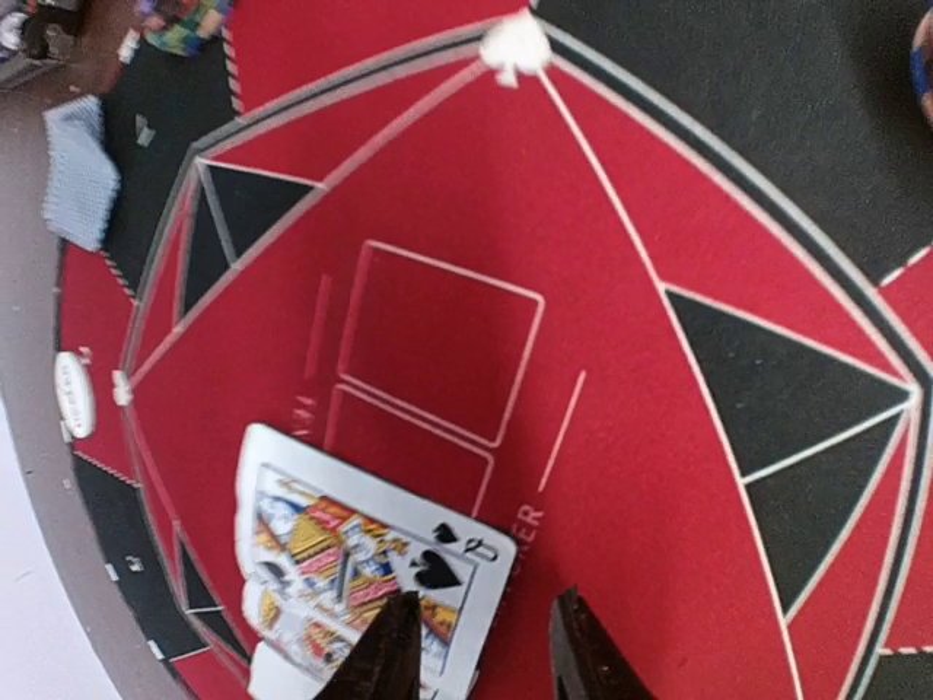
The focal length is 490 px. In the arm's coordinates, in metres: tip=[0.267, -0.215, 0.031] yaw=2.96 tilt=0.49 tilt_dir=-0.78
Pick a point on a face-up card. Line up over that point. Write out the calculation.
Face-up card: at (331, 538)
Going straight down, the gripper lands at: (515, 574)
Offset right in the image ≈ -0.052 m
Offset up in the image ≈ 0.000 m
Image right, in the arm's axes = (cos(yaw), sin(yaw)) = (cos(2.96), sin(2.96)) = (-0.984, 0.181)
Image up, in the arm's axes = (-sin(yaw), cos(yaw)) = (-0.181, -0.984)
Move = offset right × image right + offset up × image up = -0.052 × (-0.984, 0.181) + 0.000 × (-0.181, -0.984) = (0.051, -0.009) m
New position = tip + move = (0.267, -0.215) + (0.051, -0.009) = (0.318, -0.224) m
Length of the move = √(0.051² + (-0.009)²) = 0.052 m
Lined up already (within 0.02 m)? 0.052 ≥ 0.02, so no
